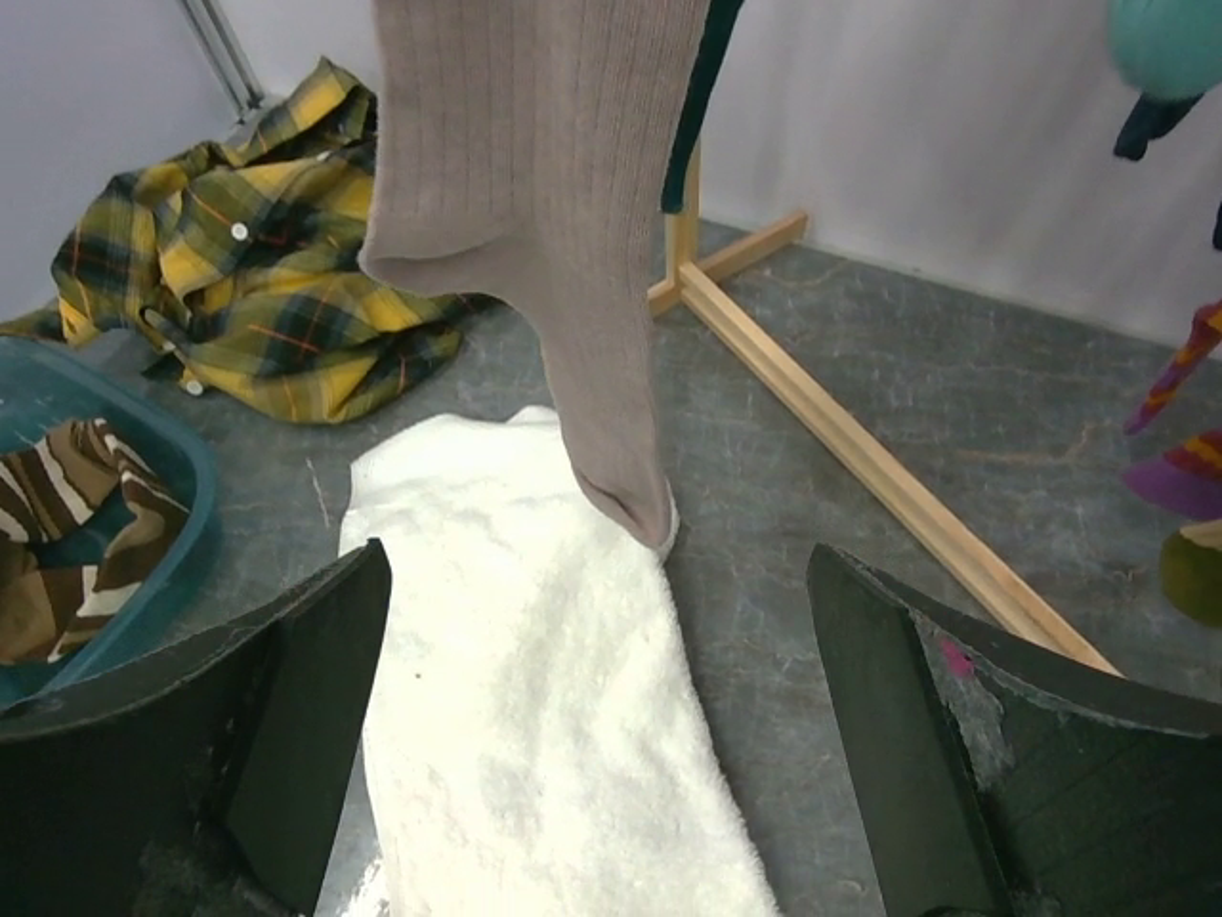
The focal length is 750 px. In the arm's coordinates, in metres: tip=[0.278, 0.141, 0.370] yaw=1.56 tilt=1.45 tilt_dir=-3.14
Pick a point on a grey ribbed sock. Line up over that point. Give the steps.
Grey ribbed sock: pixel (527, 115)
Where the gripper would land: (644, 815)
Error right in the picture ≈ -0.015 m
Error up in the picture ≈ 0.106 m
Picture right, in the arm's axes = (cos(yaw), sin(yaw)) = (cos(1.56), sin(1.56)) = (0.011, 1.000)
Picture up, in the arm's axes = (-sin(yaw), cos(yaw)) = (-1.000, 0.011)
Move = error right × picture right + error up × picture up = -0.015 × (0.011, 1.000) + 0.106 × (-1.000, 0.011) = (-0.106, -0.014) m
Goal = tip + move = (0.278, 0.141) + (-0.106, -0.014) = (0.172, 0.127) m
Distance to move = √((-0.106)² + (-0.014)²) = 0.107 m
Lined up already (within 0.02 m)? 0.107 ≥ 0.02, so no
